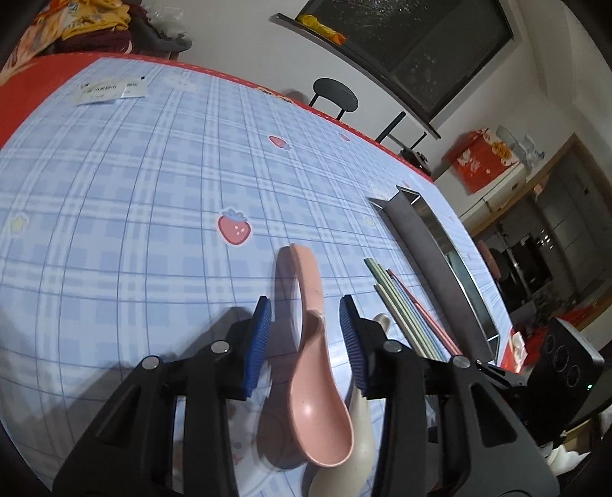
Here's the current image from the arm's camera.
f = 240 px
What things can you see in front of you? I can see a pink spoon, a cream spoon, several thin chopstick-like sticks, a long grey tray, a table with a checked cloth, and a dark stool in the background.
Identify the one closer to the camera: the long metal tray seen at (428,252) or the cream spoon seen at (361,432). I'd say the cream spoon.
Compare the depth of the spot at (243,141) and the spot at (433,65); which is closer to the camera? Looks like the spot at (243,141).
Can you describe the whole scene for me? I'm looking across a table covered with a blue and white checked cloth with strawberry pictures and a red edge. A pink spoon lies between my open gripper fingers, with a cream spoon, some thin coloured sticks and a long grey tray to its right. Behind the table are a white wall, a dark stool, a dark window-like panel and a doorway into another room.
Compared with the point seen at (134,210), is the spot at (134,132) closer to the camera? (yes/no) no
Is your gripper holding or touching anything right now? No, it looks open and empty.
